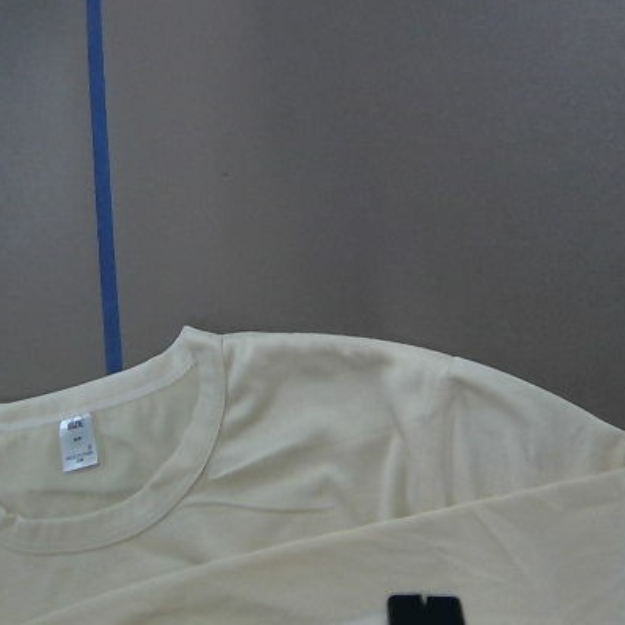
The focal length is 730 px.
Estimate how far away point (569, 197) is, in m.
0.31
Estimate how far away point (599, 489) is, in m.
0.28
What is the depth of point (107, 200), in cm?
39.0
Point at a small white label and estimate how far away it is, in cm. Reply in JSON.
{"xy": [79, 445], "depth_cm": 37.3}
